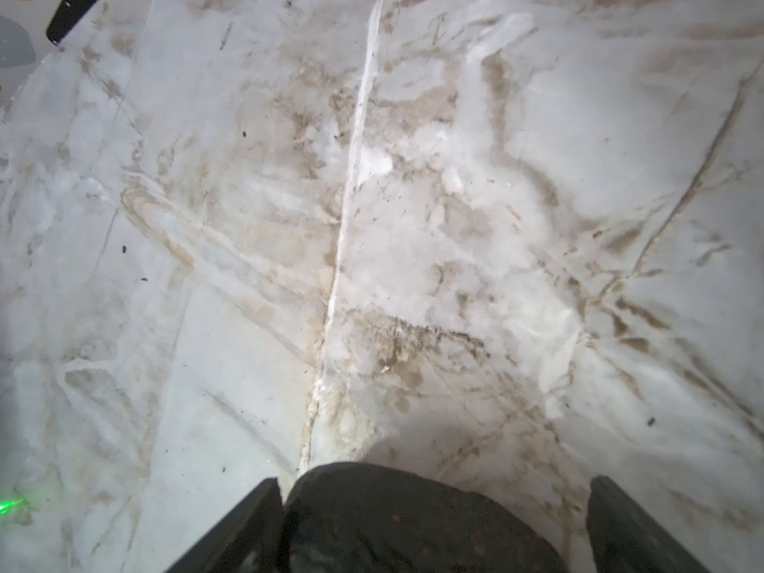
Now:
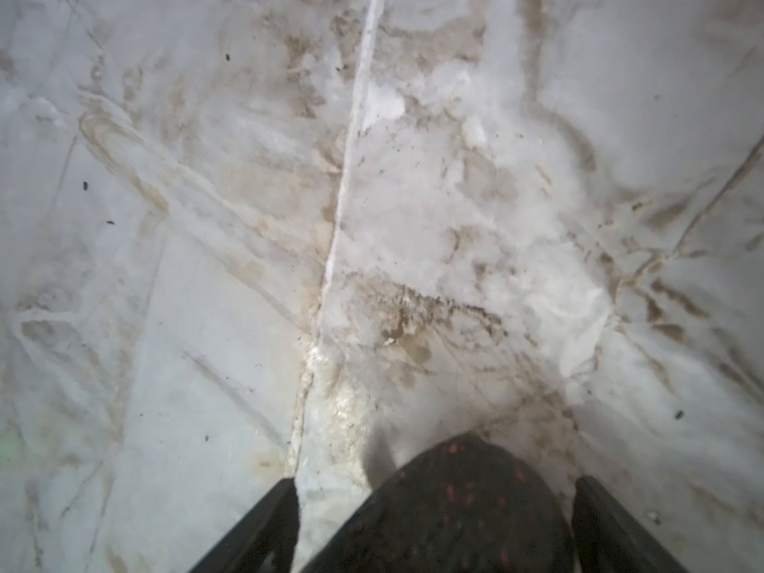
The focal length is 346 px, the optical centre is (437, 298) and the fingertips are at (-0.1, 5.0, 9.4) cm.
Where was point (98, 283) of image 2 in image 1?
[132, 332]
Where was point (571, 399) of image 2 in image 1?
[551, 413]
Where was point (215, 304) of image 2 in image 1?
[232, 345]
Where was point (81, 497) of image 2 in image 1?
[111, 532]
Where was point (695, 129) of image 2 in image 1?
[642, 164]
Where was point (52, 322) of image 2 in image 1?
[91, 370]
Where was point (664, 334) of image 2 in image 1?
[631, 347]
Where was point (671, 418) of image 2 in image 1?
[644, 425]
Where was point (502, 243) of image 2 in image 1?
[481, 274]
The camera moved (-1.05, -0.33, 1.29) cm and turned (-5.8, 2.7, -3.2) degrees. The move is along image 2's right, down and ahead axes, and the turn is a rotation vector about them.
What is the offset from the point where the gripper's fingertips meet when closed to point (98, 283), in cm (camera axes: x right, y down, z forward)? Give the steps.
Match in image 1: (132, 332)
Lens distortion: small
With the camera's turn undone = (132, 332) rotated by (5.8, -2.7, 3.2) degrees = (102, 279)
Parallax in x = 102 - 98 = 4 px, too small to triangulate
Depth ~ 15.4 cm
Right of the camera = (x - centre x) * depth / focal length = (98 - 437) * 15.4 / 346 = -15.1 cm
Down from the camera = (y - centre y) * depth / focal length = (283 - 298) * 15.4 / 346 = -0.7 cm
From the fingertips = (right, down, depth) - fingertips = (-15.1, -0.7, 15.4) - (-0.1, 5.0, 9.4) = (-15.0, -5.7, 6.0) cm
Is that point where the fingertips would close? no
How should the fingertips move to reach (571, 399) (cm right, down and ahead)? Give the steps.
Match in image 1: (551, 413)
Lens distortion: small
With the camera's turn undone = (551, 413) rotated by (5.8, -2.7, 3.2) degrees = (525, 379)
Parallax in x = 525 - 571 = -46 px
Pixels from centre = 525 - 437 = 88 px
Depth = (focal length * move right - pixels from centre * move ahead) / parallax = (346 * (-1.05) - 88 * 1.29) / (-46) = (-363.3 - 113.52) / (-46) = -476.82 / (-46) = 10.4 cm
Right of the camera = (x - centre x) * depth / focal length = (571 - 437) * 10.4 / 346 = 4.0 cm
Down from the camera = (y - centre y) * depth / focal length = (399 - 298) * 10.4 / 346 = 3.0 cm
From the fingertips = (right, down, depth) - fingertips = (4.0, 3.0, 10.4) - (-0.1, 5.0, 9.4) = (4.1, -2.0, 1.0) cm
Is that point where the fingertips would close? no
